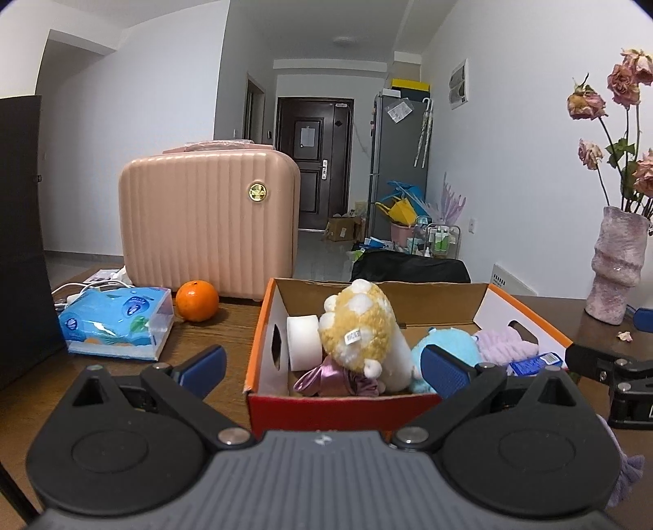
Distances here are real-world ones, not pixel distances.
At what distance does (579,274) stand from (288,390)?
102.8cm

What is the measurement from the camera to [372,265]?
1250 millimetres

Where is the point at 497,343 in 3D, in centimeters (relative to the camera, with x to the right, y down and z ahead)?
(19.1, 7.9, 29.2)

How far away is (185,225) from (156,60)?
298.3 centimetres

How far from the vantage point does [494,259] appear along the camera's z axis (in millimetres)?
1426

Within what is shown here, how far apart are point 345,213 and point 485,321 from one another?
447.1 centimetres

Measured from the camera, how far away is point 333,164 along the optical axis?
4514 millimetres

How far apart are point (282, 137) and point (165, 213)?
450.2cm

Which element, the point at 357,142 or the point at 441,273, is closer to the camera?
the point at 441,273

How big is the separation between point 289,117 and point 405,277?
13.209 feet

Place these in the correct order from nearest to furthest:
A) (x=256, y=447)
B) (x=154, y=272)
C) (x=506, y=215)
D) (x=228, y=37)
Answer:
(x=256, y=447) → (x=154, y=272) → (x=506, y=215) → (x=228, y=37)

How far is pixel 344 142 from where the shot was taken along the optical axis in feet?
14.411

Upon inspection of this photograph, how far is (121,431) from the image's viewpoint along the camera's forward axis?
0.051 meters

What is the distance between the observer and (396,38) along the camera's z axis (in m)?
2.645

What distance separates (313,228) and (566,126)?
4.252 metres

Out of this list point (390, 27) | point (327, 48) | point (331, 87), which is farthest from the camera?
point (331, 87)

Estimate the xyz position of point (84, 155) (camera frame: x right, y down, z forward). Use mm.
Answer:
(-2675, -1310, 2413)

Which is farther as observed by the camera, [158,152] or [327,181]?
[327,181]

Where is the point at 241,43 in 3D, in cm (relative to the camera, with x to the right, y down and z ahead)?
(-87.5, -241.7, 246.2)

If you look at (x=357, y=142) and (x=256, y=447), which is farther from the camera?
(x=357, y=142)

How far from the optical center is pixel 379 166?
2.815m

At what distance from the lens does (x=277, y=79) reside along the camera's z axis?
403.5 cm

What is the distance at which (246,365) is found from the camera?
326 mm
